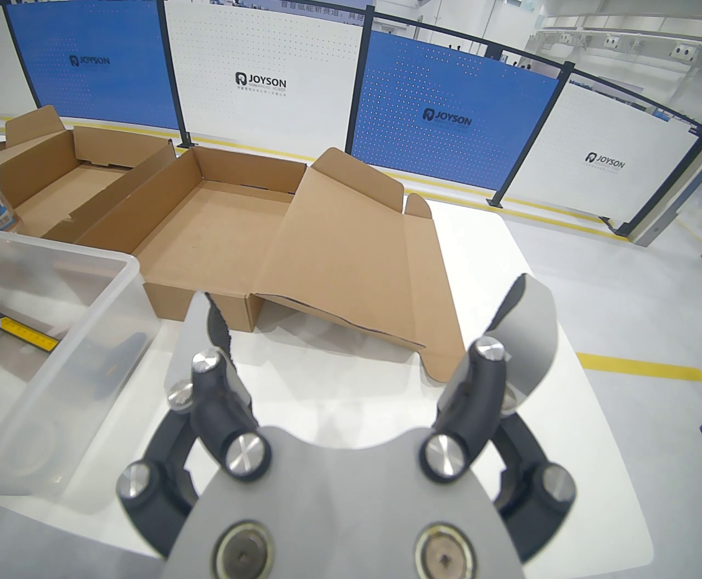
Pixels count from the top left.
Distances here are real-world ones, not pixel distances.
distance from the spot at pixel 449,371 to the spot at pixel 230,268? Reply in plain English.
The spot at pixel 449,371 and the spot at pixel 230,268 are 31.4 centimetres apart.
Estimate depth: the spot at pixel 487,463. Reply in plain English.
Seen from the camera, the spot at pixel 487,463 lies at a depth of 24.8 centimetres.
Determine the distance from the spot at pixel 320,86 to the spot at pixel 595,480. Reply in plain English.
The real-world distance between the spot at pixel 320,86 and the spot at pixel 595,480 is approximately 250.6 centimetres.
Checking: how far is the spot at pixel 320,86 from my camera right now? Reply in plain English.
The camera sees the spot at pixel 320,86 at a depth of 200.6 centimetres.
